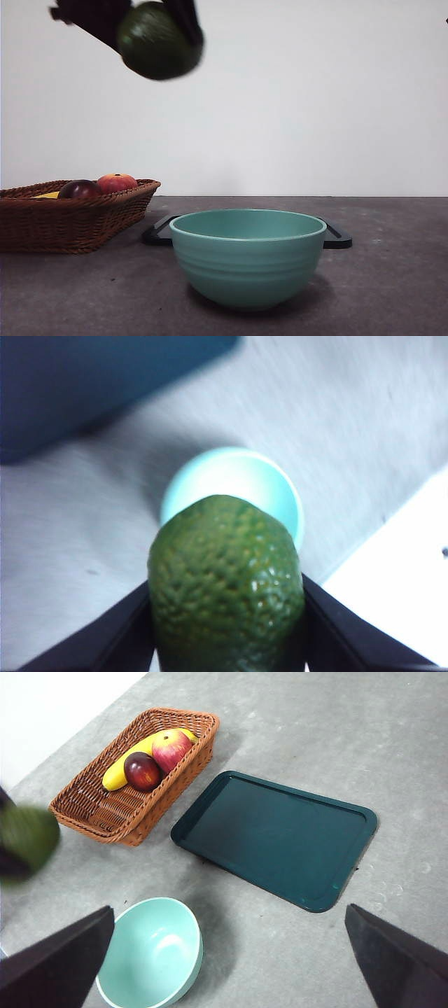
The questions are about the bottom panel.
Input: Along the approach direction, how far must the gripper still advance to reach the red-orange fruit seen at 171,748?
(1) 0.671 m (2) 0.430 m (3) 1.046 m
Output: 2
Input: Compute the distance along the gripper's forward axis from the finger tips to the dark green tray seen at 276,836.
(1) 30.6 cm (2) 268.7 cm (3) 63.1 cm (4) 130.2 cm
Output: 1
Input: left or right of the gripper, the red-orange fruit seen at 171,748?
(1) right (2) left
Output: 2
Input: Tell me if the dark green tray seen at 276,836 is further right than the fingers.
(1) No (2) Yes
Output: 2
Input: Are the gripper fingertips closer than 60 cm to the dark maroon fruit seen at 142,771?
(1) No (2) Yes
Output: 2
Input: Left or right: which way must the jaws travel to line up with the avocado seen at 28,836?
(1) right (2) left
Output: 2
